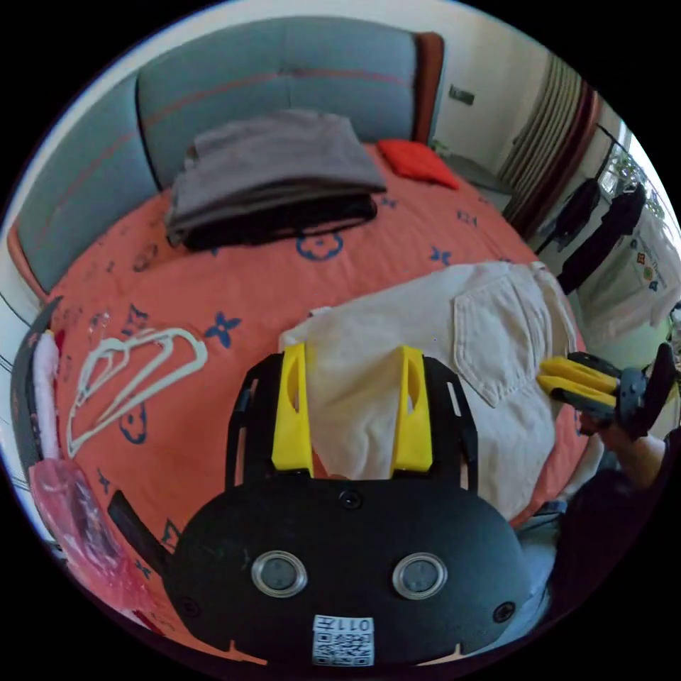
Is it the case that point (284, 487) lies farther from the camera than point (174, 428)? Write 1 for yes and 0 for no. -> 0
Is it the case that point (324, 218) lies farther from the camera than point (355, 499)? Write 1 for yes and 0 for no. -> 1
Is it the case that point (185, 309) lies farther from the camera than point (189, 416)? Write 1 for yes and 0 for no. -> 1
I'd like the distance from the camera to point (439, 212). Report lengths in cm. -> Roughly 31.5 cm.
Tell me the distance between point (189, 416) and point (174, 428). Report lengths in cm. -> 2.6 cm or so.
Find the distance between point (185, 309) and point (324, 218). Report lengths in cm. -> Roughly 23.0 cm in a straight line.
